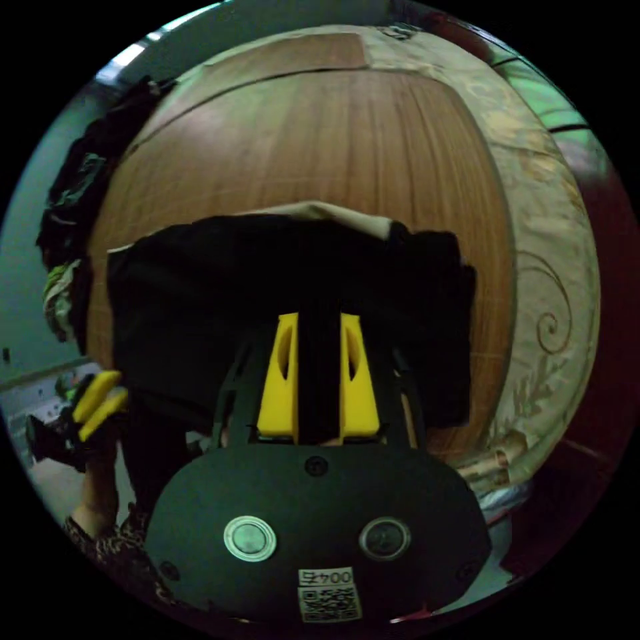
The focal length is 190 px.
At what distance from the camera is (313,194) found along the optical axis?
0.180 m

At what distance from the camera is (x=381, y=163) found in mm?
164

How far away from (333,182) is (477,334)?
0.764 ft

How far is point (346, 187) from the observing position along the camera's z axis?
0.571 ft

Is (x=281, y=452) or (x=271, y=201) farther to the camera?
(x=271, y=201)

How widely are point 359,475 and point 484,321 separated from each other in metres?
0.208

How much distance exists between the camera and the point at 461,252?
0.157 meters

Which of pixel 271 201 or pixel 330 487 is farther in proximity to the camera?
pixel 271 201

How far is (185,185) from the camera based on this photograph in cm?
20.4

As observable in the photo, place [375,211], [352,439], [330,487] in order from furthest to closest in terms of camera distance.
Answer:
[375,211] > [352,439] > [330,487]

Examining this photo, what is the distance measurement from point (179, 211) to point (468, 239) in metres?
0.403

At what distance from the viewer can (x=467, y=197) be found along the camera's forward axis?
14.8 cm

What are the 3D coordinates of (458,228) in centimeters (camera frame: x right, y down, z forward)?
(15.0, -10.6, 15.6)

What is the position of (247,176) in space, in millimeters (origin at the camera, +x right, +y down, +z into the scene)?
(-100, -198, 189)

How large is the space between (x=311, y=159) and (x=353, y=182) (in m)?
0.067

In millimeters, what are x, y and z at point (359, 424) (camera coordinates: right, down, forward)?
(13, 36, 60)

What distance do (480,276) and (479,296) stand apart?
0.022 metres

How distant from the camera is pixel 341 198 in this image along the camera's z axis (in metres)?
0.176

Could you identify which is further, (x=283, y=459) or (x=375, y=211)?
(x=375, y=211)

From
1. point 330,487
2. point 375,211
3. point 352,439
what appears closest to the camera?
point 330,487

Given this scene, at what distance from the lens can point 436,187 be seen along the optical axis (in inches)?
6.12

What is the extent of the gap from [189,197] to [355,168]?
249 mm

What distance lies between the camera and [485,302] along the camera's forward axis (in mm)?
155
